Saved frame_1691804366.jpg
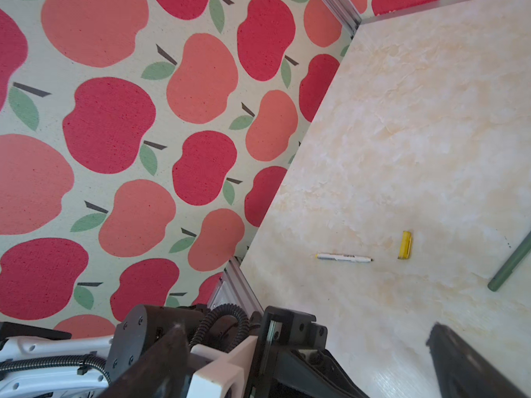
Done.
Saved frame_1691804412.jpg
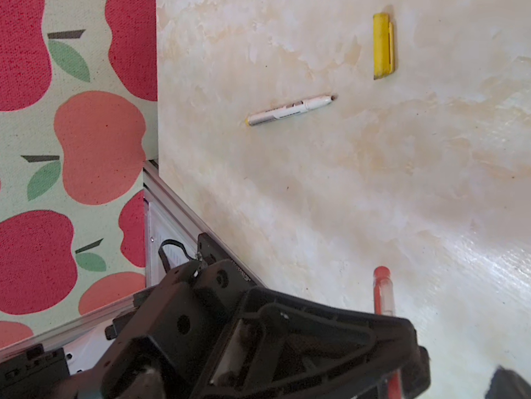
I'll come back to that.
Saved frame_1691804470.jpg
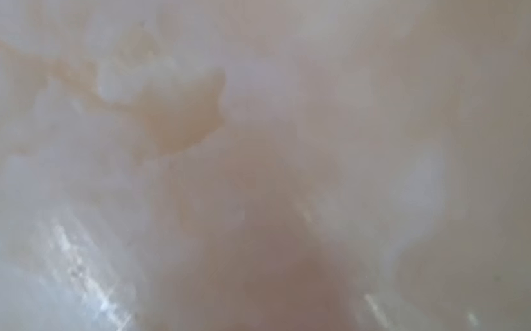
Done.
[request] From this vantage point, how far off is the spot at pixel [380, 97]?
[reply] It's about 10 cm away.
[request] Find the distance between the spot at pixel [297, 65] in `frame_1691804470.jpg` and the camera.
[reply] Somewhere near 9 cm.
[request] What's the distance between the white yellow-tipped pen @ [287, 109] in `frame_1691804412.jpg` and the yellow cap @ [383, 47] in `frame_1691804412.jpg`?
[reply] I get 12 cm.
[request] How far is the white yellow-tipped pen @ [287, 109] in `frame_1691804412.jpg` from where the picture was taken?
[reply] Roughly 34 cm.
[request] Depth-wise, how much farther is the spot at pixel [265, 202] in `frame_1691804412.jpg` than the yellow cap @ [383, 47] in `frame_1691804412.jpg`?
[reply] Around 17 cm, I think.
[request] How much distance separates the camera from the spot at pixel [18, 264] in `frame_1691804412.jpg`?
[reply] 67 cm or so.
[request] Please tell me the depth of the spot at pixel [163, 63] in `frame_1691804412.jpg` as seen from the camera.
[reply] I'd say 56 cm.
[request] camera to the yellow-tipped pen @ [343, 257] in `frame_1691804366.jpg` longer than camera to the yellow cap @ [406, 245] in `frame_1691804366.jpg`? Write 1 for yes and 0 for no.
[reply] 1
